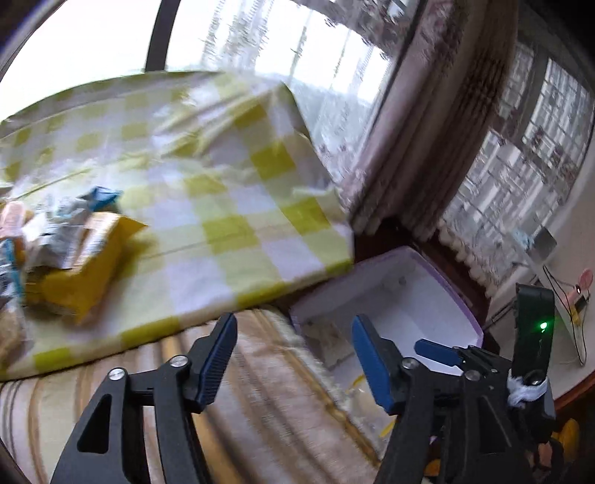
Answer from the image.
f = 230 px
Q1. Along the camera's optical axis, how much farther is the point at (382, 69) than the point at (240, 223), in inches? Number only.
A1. 18.9

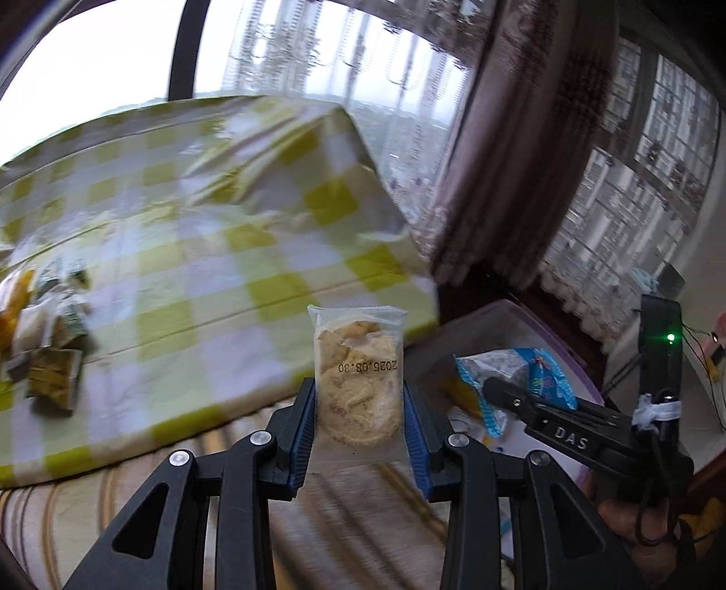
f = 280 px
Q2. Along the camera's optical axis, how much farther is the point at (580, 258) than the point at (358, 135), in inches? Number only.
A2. 35.3

